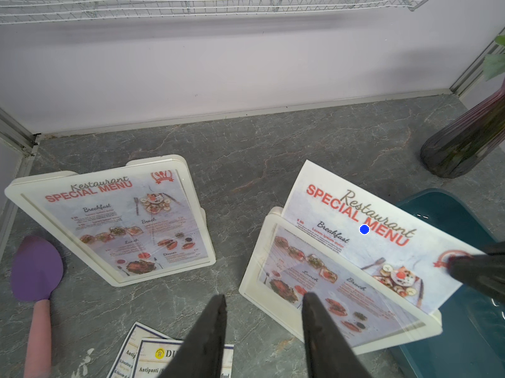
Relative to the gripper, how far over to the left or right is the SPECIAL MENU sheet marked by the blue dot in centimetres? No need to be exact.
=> 8 cm right.
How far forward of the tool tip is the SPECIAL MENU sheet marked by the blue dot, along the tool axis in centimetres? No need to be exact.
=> About 7 cm.
